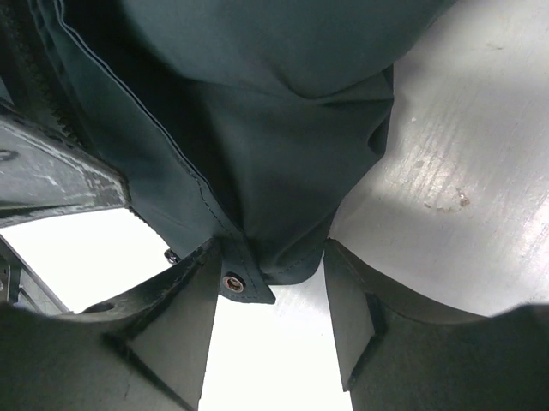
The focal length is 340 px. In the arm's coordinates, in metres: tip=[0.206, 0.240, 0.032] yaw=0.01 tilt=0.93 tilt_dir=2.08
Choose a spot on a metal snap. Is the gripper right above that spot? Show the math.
Metal snap: at (232, 283)
Spot straight below the gripper: (272, 247)
Gap right in the picture: about -0.017 m
Gap up in the picture: about -0.018 m
Picture right, in the arm's axes = (cos(yaw), sin(yaw)) = (cos(0.01), sin(0.01)) = (1.000, 0.010)
Picture up, in the arm's axes = (-sin(yaw), cos(yaw)) = (-0.010, 1.000)
Move = gap right * picture right + gap up * picture up = -0.017 * (1.000, 0.010) + (-0.018) * (-0.010, 1.000) = (-0.017, -0.018) m
Target = tip + move = (0.206, 0.240) + (-0.017, -0.018) = (0.189, 0.222) m
Length of the move = sqrt((-0.017)^2 + (-0.018)^2) = 0.025 m
Lined up (within 0.02 m)? 0.025 >= 0.02, so no
